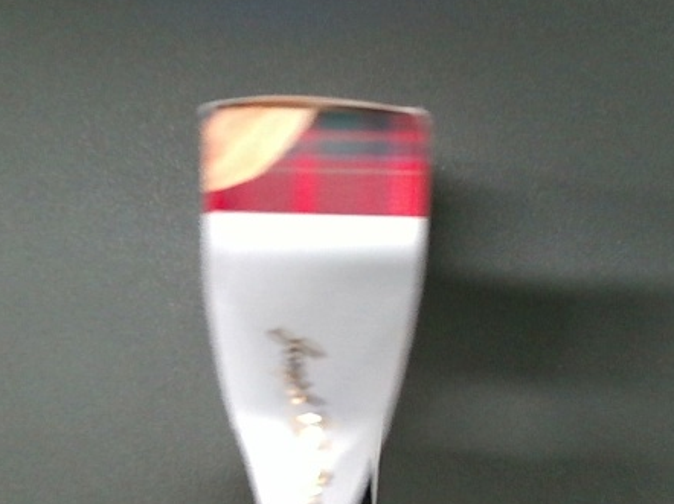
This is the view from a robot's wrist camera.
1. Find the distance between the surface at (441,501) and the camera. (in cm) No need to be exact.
Approximately 18 centimetres
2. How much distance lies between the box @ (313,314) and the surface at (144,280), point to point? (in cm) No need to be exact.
Approximately 10 centimetres
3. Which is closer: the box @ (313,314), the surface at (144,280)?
The box @ (313,314)
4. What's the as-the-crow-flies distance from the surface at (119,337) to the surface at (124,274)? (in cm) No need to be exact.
Approximately 2 centimetres
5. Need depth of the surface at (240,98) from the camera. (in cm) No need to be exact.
Approximately 18 centimetres
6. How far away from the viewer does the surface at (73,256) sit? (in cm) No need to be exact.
Approximately 19 centimetres
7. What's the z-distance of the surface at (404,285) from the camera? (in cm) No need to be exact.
Approximately 11 centimetres
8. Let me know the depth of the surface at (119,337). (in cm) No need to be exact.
Approximately 19 centimetres
